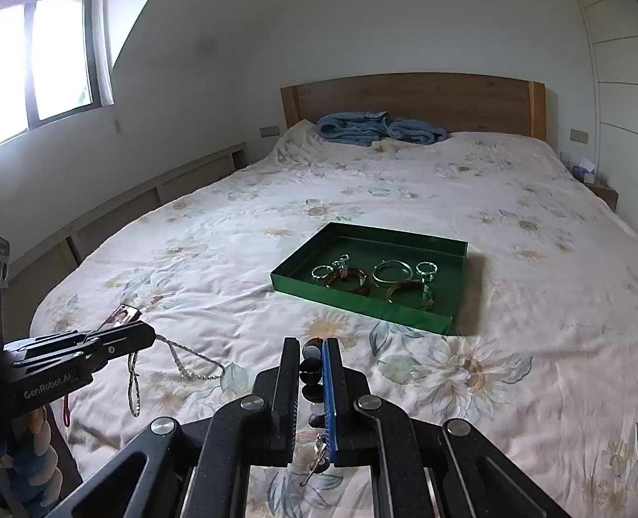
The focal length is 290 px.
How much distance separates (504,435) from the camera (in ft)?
0.698

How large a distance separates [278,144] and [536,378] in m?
1.740

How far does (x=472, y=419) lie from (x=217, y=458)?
0.294 m

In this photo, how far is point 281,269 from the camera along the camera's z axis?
0.512 metres

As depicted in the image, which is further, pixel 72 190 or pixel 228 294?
pixel 72 190

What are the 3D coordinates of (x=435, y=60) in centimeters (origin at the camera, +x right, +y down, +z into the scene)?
(76.4, -130.0, 145.9)

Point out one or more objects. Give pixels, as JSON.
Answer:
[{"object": "silver chain", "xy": [191, 364]}]

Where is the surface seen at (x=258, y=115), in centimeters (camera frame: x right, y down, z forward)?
(-47.7, -116.4, 211.2)

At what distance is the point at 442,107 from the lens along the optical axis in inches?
61.38

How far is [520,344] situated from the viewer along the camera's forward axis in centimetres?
30.5

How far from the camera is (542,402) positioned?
22.6 centimetres

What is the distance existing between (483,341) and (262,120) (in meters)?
2.266

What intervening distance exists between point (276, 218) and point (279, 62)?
5.685 ft

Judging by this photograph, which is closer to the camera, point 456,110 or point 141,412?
point 141,412

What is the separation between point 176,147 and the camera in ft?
5.360

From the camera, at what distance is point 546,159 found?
3.553 ft

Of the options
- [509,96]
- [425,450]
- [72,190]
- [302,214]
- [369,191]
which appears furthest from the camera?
[509,96]

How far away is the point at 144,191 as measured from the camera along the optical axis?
1463mm
